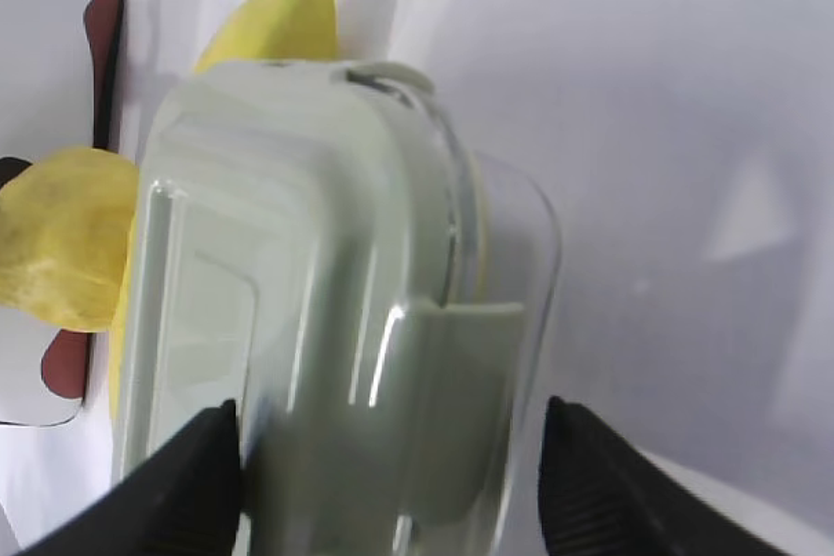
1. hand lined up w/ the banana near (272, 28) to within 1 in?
no
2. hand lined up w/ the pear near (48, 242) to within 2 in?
no
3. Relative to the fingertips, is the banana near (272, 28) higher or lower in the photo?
higher
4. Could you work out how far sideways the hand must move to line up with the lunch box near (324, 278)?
left by 0.3 in
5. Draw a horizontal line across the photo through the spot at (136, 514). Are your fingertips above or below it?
above
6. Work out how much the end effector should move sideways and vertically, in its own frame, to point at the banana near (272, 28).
left by 1.1 in / up by 2.6 in
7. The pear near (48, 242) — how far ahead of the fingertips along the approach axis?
approx. 5.4 in
